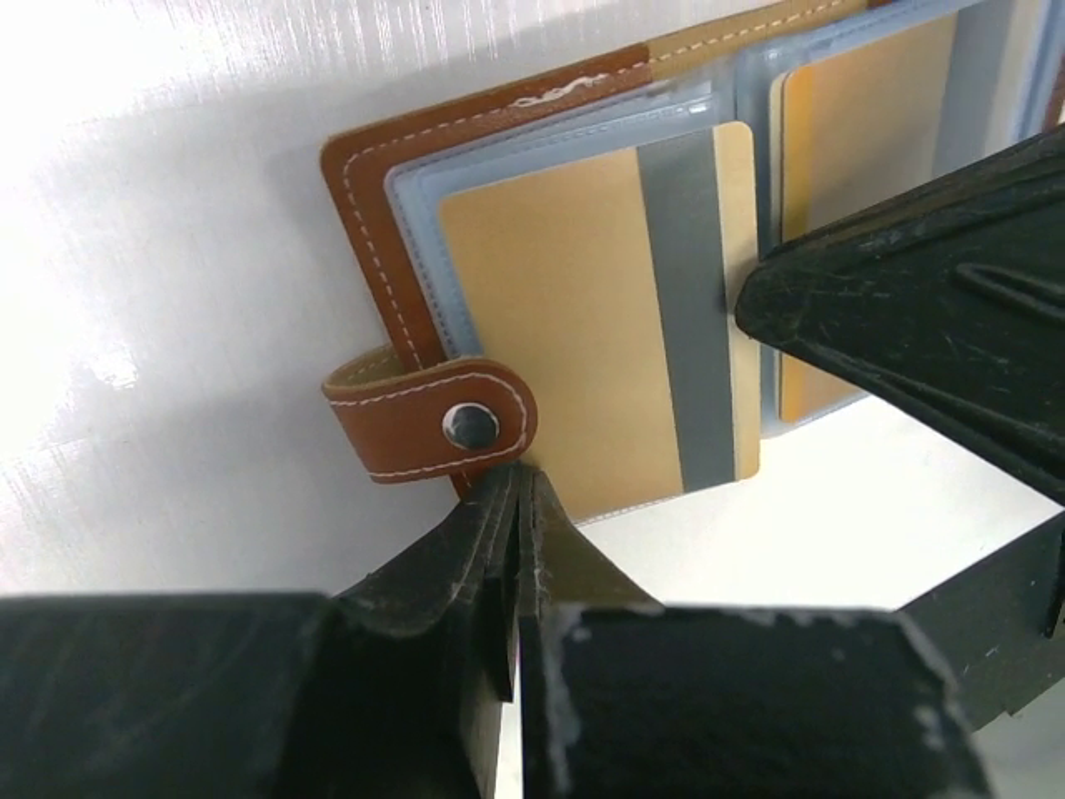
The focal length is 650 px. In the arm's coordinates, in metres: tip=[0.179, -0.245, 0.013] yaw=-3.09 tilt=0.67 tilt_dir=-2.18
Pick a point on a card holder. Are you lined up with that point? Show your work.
Card holder: at (358, 175)
Spot straight below the gripper: (504, 469)
Error right in the image ≈ -0.029 m
Error up in the image ≈ 0.066 m
Image right, in the arm's axes = (cos(yaw), sin(yaw)) = (cos(-3.09), sin(-3.09)) = (-0.999, -0.052)
Image up, in the arm's axes = (-sin(yaw), cos(yaw)) = (0.052, -0.999)
Move = error right · image right + error up · image up = -0.029 · (-0.999, -0.052) + 0.066 · (0.052, -0.999) = (0.032, -0.064) m
New position = tip + move = (0.179, -0.245) + (0.032, -0.064) = (0.211, -0.309) m
Length of the move = √(0.032² + (-0.064)²) = 0.072 m
Lined up (within 0.02 m)? 0.072 ≥ 0.02, so no
